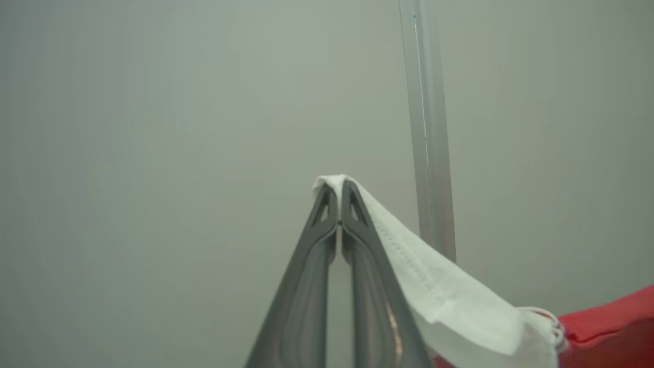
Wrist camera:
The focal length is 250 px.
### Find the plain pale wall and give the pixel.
(153,153)

